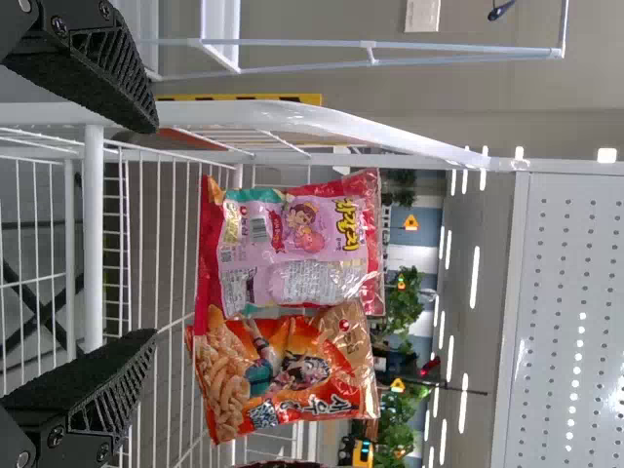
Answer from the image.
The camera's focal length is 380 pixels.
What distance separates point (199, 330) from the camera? Looks like 420 millimetres.
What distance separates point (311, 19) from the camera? Looks like 1488 millimetres.
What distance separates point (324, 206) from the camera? Looks like 436 millimetres.
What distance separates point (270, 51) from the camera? Looks like 1526 millimetres.
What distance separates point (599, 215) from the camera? Looks like 418 millimetres.
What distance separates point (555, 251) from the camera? Looks like 430 millimetres.
